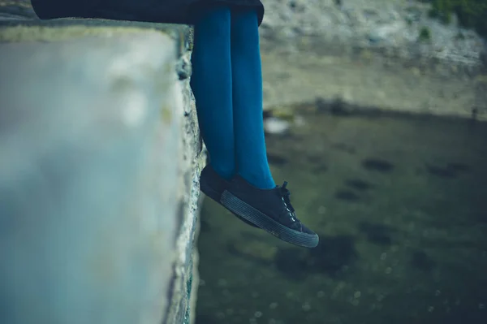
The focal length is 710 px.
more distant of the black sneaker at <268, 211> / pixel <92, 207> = the black sneaker at <268, 211>
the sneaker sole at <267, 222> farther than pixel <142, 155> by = 0.37 meters
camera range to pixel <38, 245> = 1.21 meters
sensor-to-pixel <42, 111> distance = 1.23 meters
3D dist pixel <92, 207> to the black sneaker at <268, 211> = 0.51 meters
